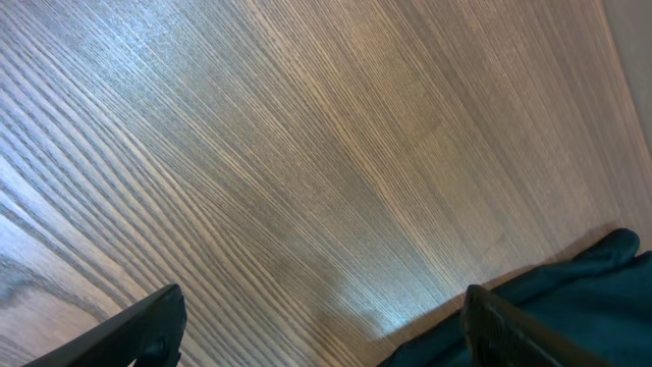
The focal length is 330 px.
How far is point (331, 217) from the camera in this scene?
30.1cm

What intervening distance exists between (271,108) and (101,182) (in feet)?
0.439

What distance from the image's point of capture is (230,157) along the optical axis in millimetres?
261

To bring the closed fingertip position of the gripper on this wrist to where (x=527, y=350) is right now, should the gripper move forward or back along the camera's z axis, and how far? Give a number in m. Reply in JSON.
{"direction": "back", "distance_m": 0.029}

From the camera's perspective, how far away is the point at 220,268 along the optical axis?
0.269 metres

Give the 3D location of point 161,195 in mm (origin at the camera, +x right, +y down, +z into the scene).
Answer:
(-123, 8, 245)

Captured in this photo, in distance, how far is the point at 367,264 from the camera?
1.057 ft

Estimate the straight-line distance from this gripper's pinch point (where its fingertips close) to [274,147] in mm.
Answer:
194

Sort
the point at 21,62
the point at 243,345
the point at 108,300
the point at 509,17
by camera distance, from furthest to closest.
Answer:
the point at 509,17 > the point at 243,345 > the point at 108,300 > the point at 21,62

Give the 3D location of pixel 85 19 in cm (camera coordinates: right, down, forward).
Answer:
(-15.9, -10.8, 21.5)

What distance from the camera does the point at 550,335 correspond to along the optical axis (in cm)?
6.4

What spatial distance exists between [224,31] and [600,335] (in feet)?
1.685

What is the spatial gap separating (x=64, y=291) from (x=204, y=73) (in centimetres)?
18.3

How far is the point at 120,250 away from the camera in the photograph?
24.0 cm

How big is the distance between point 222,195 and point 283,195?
0.050m

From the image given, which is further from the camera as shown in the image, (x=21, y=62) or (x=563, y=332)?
(x=563, y=332)

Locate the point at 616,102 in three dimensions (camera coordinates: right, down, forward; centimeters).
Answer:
(38.9, -11.0, 43.9)

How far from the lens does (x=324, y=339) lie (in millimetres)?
315

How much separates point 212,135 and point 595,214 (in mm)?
509

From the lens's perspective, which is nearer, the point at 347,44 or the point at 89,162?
the point at 89,162

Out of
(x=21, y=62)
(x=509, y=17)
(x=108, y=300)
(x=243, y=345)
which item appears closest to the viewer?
(x=21, y=62)

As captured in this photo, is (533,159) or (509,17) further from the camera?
(533,159)

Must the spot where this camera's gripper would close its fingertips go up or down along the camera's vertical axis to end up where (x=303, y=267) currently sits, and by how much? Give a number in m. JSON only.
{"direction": "down", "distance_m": 0.041}

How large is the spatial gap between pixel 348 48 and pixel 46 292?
0.963 feet

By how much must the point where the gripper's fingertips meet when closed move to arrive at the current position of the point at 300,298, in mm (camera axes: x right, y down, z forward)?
(-23, 69, 204)

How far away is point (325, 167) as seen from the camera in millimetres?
292

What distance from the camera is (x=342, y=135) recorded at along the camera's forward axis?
0.295 meters
